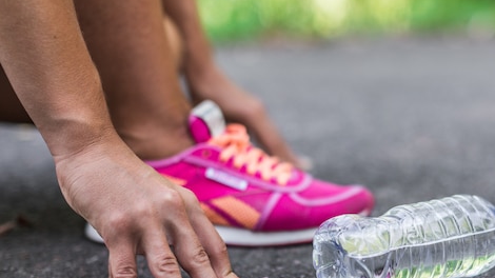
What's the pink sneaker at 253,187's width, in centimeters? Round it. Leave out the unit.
8

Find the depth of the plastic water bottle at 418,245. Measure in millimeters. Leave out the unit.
933

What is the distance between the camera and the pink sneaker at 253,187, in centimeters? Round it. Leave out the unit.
105

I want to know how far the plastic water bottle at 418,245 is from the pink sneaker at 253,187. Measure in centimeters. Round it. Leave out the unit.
18

